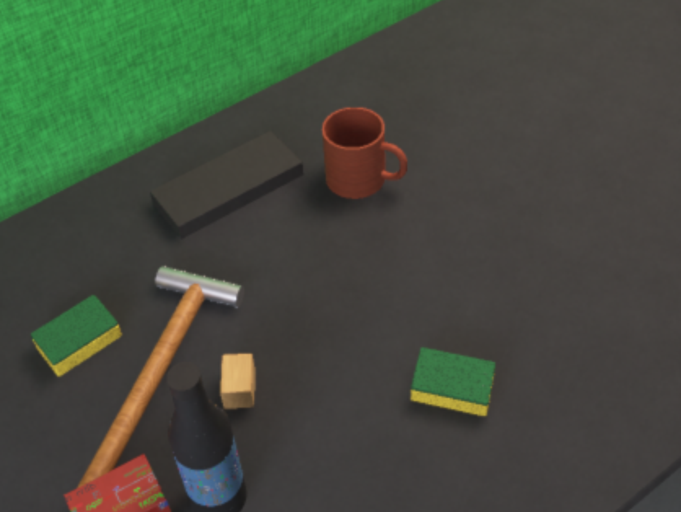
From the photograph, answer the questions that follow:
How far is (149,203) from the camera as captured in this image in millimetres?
1296

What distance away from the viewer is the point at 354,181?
49.60 inches

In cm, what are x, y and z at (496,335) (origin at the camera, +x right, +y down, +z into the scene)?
(18.4, 9.3, 113.4)

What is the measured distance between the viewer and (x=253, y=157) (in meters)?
1.308

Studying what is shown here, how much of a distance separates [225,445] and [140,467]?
12.5 cm

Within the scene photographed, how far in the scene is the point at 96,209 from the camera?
129.3 cm

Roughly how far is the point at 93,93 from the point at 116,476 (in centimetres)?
60.8

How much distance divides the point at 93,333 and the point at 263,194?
0.309m

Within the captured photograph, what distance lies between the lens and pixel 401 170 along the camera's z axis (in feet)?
4.105

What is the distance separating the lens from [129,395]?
3.519ft

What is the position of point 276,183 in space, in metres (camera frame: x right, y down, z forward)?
(-0.089, -0.101, 1.294)

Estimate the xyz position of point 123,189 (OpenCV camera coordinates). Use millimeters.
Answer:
(-308, -93, 1315)

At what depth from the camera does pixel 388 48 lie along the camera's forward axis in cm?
149.5

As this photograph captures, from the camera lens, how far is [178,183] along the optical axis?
1281mm

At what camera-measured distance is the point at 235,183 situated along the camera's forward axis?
4.189 ft
